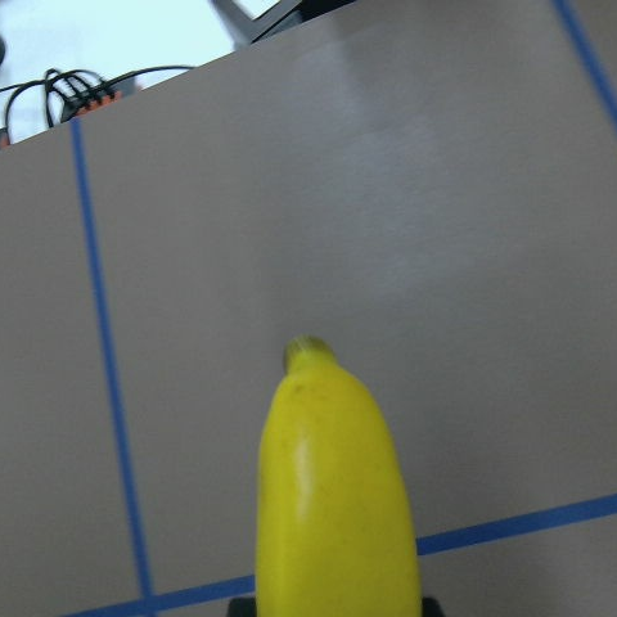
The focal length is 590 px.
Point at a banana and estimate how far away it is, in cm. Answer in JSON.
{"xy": [337, 536], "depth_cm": 11.6}
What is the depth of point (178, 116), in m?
0.492
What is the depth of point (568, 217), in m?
0.385
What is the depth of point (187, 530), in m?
0.399
